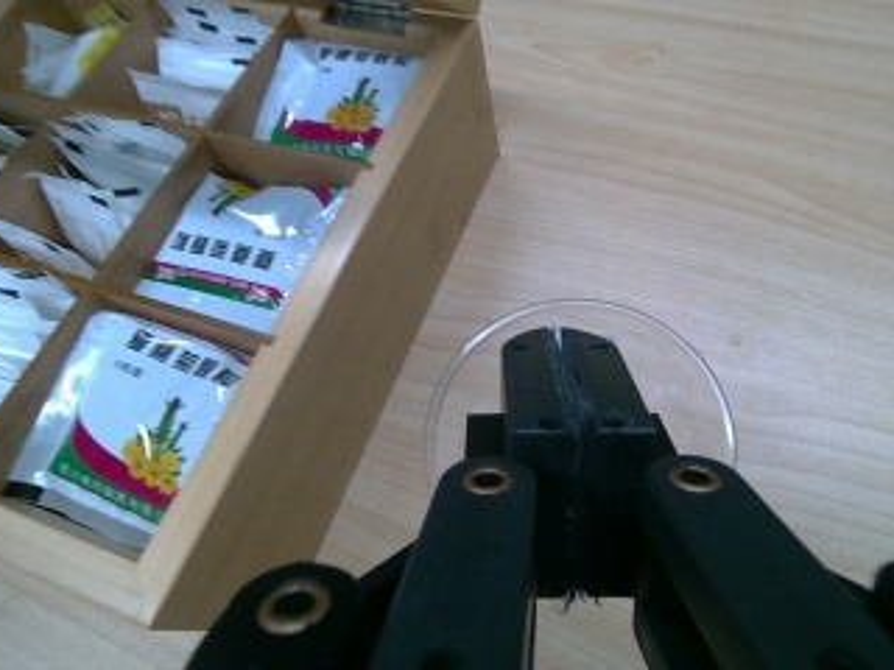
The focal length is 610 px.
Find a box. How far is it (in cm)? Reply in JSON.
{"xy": [247, 517], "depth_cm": 17.4}
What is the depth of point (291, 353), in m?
0.177
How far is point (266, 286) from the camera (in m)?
0.199
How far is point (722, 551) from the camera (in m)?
0.059
